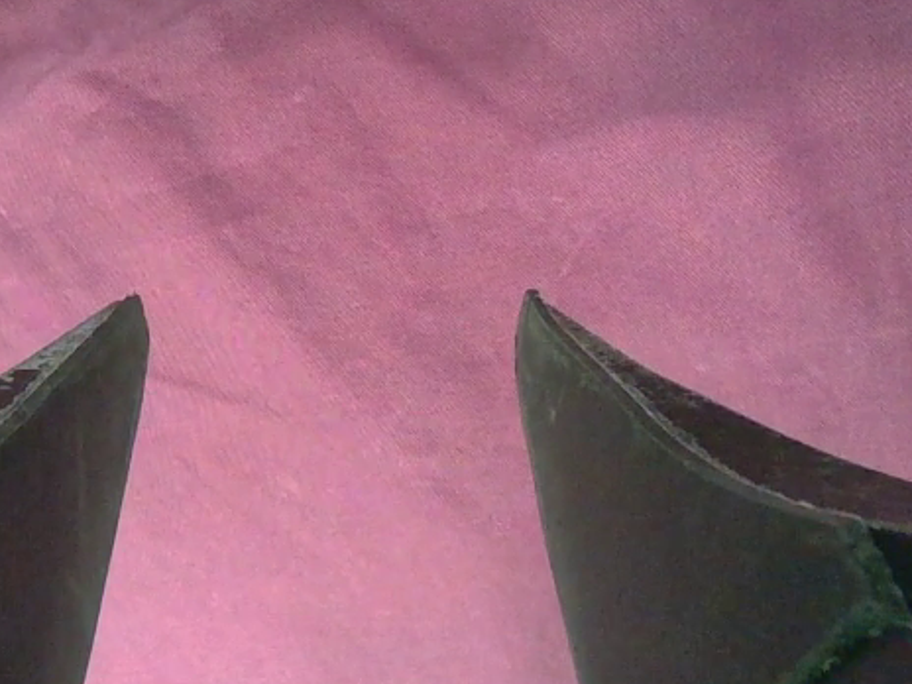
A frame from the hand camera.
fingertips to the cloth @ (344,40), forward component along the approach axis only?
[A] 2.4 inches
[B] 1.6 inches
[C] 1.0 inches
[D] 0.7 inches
[A] 2.4 inches
